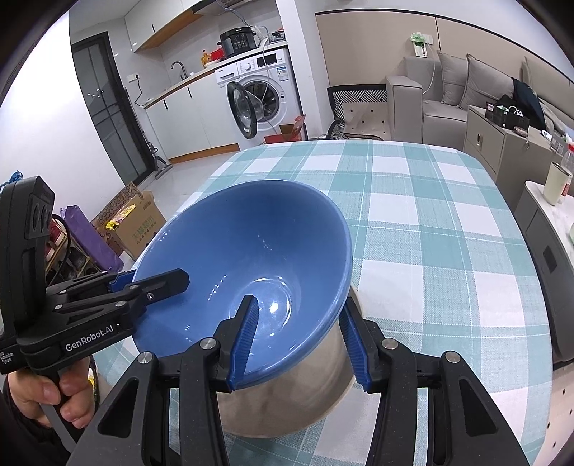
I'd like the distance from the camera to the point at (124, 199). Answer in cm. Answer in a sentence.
The distance from the camera to the point at (124, 199) is 126.6 cm.
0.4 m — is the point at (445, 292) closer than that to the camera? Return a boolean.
True
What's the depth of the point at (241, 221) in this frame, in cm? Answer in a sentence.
The point at (241, 221) sits 20.4 cm from the camera.
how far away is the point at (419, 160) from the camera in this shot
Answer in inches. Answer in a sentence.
The point at (419, 160) lies at roughly 16.0 in from the camera.
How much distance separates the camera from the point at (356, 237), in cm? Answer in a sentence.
In camera coordinates, the point at (356, 237) has a depth of 29.3 cm.
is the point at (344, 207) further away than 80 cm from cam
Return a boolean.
False
